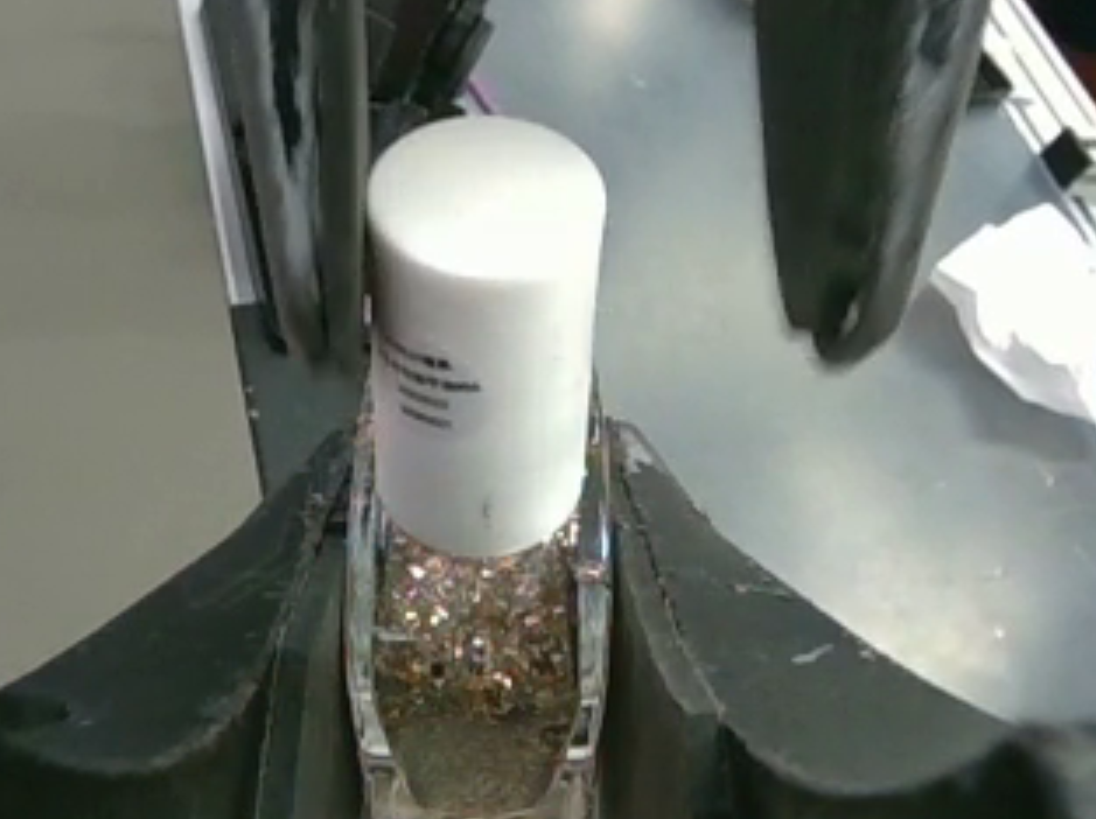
Looking at the picture, what's the actual width of the white cylindrical cap at (481, 204) in mm? -> Just about 14 millimetres.
